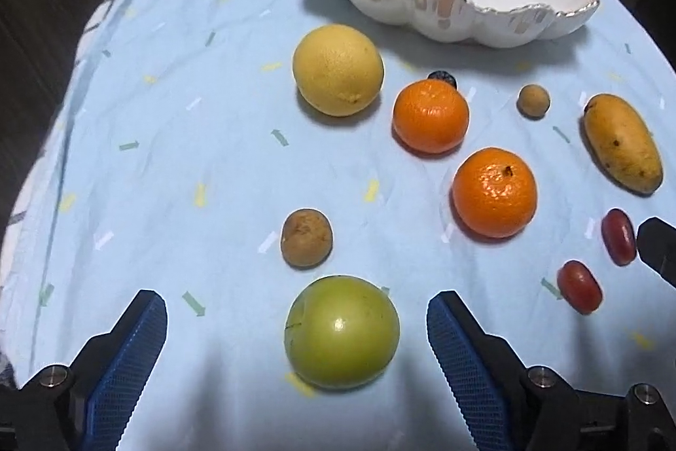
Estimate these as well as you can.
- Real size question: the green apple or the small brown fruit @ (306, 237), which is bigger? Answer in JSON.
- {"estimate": "green apple"}
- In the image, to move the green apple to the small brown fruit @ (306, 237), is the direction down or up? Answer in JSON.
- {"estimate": "up"}
